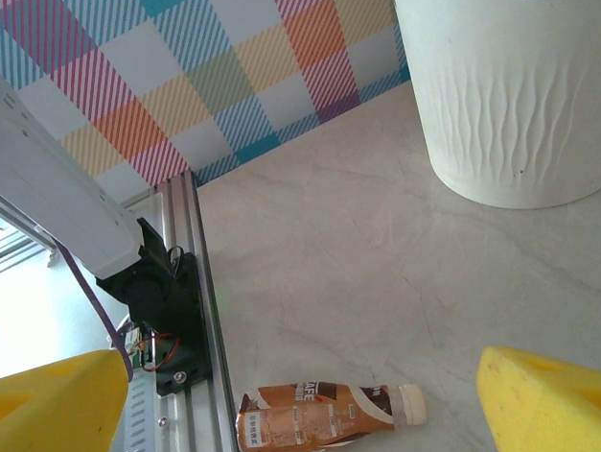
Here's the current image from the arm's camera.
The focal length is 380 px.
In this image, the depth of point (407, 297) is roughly 16.3 in.
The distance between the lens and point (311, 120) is 28.6 in.
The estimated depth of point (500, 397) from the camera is 3.3 in.
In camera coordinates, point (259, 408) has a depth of 13.1 in.
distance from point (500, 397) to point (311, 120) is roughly 27.0 in
